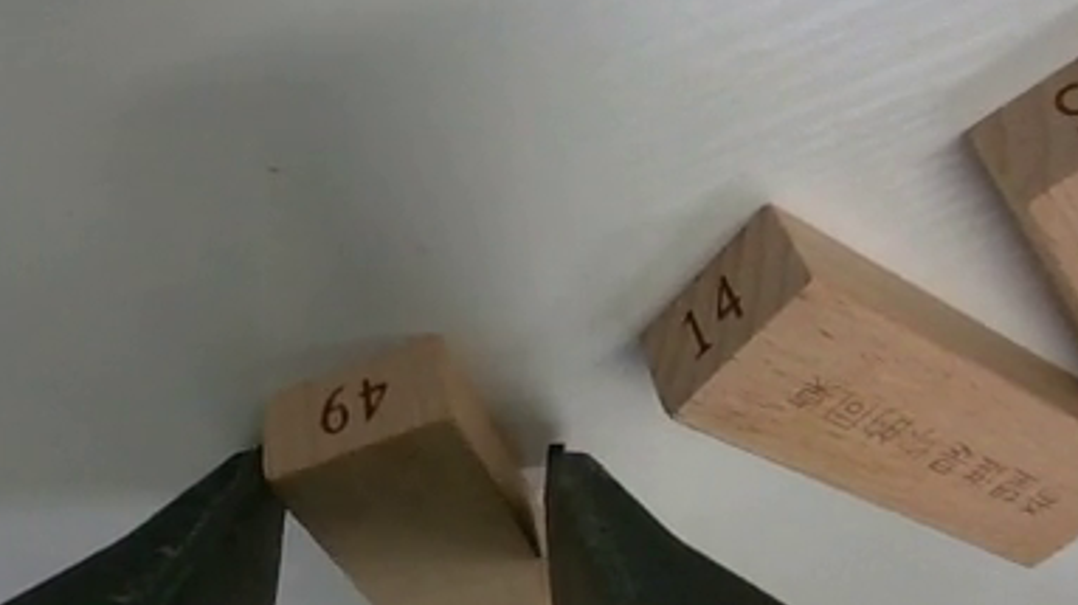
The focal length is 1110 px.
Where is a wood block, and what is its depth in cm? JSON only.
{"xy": [797, 353], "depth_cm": 12.7}
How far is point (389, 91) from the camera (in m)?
0.112
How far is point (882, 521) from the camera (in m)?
0.172
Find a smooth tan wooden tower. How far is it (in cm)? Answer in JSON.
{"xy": [392, 460], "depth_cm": 13.1}
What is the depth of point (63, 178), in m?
0.114
